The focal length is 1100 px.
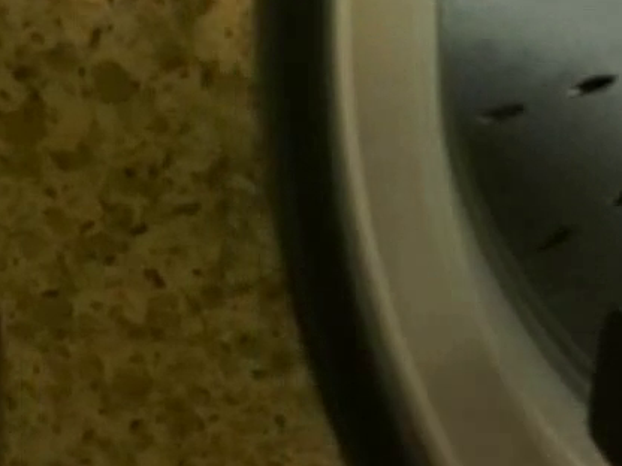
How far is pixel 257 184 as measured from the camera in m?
0.206

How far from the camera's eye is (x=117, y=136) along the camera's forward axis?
7.95 inches

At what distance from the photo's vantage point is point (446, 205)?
0.420ft

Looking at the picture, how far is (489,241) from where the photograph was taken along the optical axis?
0.188 metres

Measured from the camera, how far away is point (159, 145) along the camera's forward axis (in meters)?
0.203

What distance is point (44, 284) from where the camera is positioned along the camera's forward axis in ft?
0.680

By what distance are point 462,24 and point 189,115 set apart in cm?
5.2

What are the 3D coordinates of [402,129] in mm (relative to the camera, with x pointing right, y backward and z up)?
(9, -122, 11)

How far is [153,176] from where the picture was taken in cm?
20.4

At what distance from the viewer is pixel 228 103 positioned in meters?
0.202

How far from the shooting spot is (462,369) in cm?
13.1

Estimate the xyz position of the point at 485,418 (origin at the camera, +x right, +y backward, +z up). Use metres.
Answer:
(0.020, -0.135, -0.022)

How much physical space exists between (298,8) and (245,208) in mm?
94

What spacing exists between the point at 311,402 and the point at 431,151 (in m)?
0.101

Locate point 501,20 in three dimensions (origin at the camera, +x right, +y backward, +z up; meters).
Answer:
(0.029, -0.181, 0.033)
